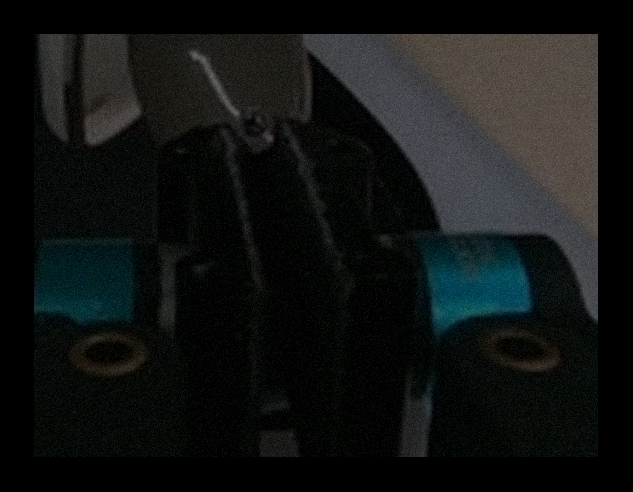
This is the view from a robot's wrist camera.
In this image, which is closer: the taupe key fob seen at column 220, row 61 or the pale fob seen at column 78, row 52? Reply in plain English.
Going with the taupe key fob.
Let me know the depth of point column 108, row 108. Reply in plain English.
Depth: 22.7 cm.
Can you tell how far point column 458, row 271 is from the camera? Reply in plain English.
It's 8.6 cm away.
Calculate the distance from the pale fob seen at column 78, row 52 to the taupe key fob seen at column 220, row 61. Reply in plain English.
About 12.9 cm.
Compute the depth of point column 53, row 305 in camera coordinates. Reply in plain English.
About 8.4 cm.
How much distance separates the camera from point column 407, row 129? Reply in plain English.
It's 32.5 cm away.
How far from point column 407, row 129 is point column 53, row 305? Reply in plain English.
It comes to 25.1 cm.
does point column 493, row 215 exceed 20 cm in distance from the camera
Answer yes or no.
Yes.
